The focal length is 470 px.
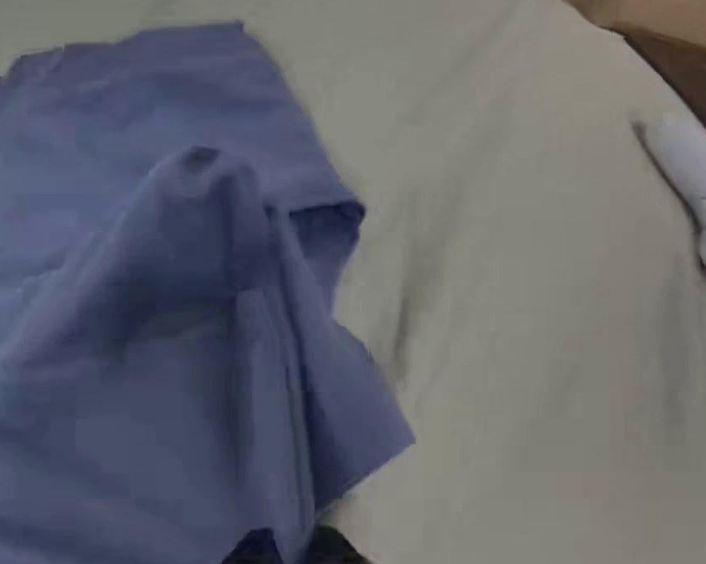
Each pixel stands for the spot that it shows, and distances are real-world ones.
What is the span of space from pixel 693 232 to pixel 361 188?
189 mm

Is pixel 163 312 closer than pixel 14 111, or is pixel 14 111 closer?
pixel 163 312

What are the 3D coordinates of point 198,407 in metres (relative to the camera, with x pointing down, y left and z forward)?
(0.045, 0.055, 0.159)

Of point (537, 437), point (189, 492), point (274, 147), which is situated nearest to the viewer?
point (189, 492)

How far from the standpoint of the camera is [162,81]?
259mm

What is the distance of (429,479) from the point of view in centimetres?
15.7

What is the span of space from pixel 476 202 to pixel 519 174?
0.034m

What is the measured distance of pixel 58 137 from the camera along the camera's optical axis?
0.783 ft

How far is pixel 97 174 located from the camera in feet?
0.728

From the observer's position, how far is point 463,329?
0.615 ft

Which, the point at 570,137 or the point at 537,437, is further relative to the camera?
the point at 570,137

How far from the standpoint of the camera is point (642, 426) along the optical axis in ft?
0.553

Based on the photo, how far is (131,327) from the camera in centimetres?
17.2

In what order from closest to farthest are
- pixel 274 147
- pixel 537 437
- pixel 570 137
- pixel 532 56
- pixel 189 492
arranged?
1. pixel 189 492
2. pixel 537 437
3. pixel 274 147
4. pixel 570 137
5. pixel 532 56

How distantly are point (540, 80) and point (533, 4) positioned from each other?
0.136m

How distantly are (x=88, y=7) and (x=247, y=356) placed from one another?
41.7 cm

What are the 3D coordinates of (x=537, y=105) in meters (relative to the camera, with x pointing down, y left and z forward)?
(-0.110, -0.115, 0.269)

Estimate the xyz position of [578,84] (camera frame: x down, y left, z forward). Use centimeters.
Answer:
(-13.7, -15.6, 28.9)

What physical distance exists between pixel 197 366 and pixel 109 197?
10.8 cm

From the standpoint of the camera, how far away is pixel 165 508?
0.139 m

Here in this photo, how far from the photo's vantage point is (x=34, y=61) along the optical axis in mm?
297

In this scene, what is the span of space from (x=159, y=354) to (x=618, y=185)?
0.811 feet
